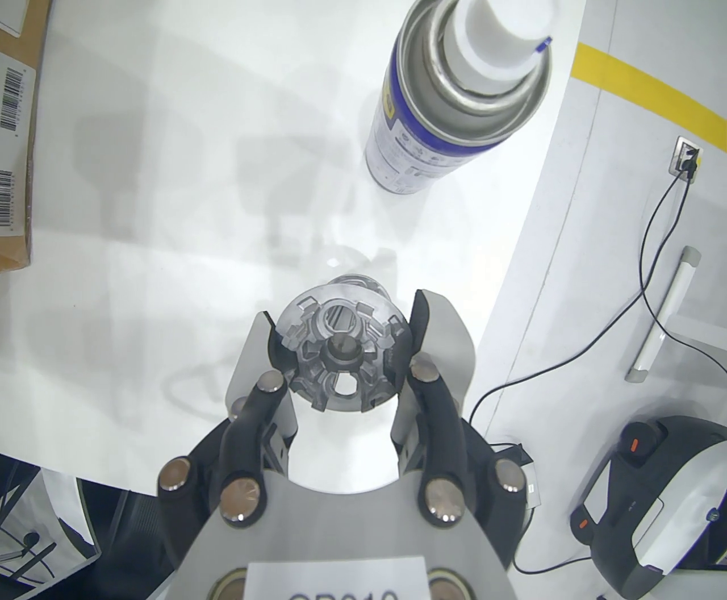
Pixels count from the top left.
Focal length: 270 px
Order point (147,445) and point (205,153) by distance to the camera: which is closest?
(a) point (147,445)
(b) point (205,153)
(b)
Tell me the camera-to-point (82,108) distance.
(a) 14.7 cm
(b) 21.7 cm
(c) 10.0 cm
(a)
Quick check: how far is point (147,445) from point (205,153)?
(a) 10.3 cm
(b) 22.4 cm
(b)
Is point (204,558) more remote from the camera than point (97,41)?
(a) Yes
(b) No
(b)
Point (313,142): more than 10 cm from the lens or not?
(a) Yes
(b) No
(a)
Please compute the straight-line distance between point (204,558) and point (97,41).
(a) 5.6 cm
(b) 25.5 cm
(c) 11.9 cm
(b)
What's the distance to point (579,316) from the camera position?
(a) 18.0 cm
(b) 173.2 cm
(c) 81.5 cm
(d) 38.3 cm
(c)
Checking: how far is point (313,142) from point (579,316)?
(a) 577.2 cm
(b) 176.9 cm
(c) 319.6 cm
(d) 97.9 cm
(d)
